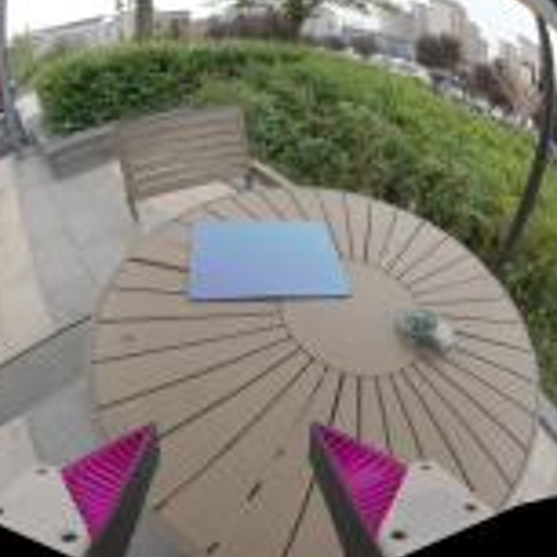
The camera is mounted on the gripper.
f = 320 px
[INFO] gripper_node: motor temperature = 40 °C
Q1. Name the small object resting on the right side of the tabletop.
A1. It looks like a computer mouse with a patterned top.

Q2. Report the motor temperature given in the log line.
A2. The logged motor temperature is 40 °C.

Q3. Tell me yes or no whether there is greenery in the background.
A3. Yes, there is.

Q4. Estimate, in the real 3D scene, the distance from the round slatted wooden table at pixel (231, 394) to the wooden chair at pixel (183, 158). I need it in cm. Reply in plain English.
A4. About 93cm, straight-line.

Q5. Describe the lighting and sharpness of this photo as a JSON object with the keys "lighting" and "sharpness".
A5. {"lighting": "soft daylight", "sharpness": "slightly blurry, low resolution"}

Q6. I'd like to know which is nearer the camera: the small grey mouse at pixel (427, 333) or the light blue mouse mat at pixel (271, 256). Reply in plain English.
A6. Looks like the small grey mouse.

